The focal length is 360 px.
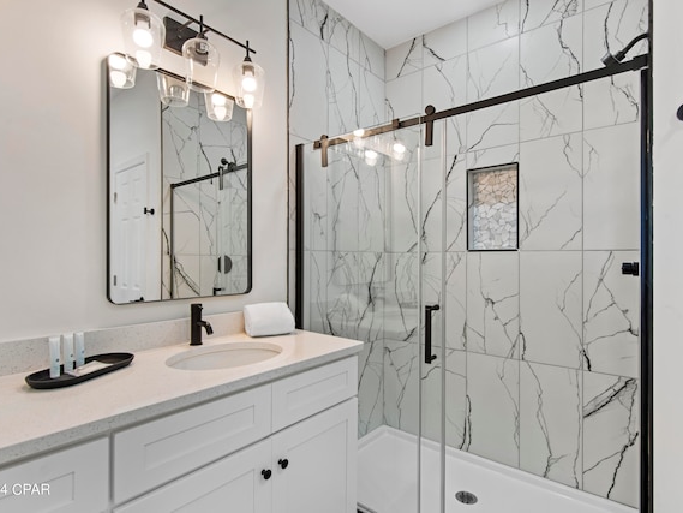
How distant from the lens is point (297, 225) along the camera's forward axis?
6.73ft

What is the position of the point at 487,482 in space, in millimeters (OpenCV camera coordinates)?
(828, 1273, 2033)

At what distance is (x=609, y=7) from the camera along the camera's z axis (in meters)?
1.80

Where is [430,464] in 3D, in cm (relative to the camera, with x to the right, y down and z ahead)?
(42, 99, 172)

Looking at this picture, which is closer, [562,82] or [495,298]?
[562,82]

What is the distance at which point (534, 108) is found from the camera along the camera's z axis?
1990 mm

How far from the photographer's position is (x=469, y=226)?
7.41ft

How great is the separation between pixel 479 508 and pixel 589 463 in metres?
0.62

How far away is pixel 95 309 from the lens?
1299mm

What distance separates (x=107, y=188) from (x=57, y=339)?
548mm

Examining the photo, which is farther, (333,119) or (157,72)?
(333,119)

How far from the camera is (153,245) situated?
1447 mm

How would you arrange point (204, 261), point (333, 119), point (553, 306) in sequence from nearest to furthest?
point (204, 261) < point (553, 306) < point (333, 119)

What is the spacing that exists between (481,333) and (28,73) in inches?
92.5

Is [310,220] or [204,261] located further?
[310,220]

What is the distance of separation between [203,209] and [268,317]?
564mm

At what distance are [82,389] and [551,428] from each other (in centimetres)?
216

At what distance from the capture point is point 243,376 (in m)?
1.12

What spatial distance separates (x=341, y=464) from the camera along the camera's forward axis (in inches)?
57.5

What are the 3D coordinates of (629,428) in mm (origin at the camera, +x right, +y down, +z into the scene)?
(1406, 837, 1744)

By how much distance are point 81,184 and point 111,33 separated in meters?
0.58

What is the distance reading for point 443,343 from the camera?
173cm

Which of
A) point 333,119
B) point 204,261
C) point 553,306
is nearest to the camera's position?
point 204,261
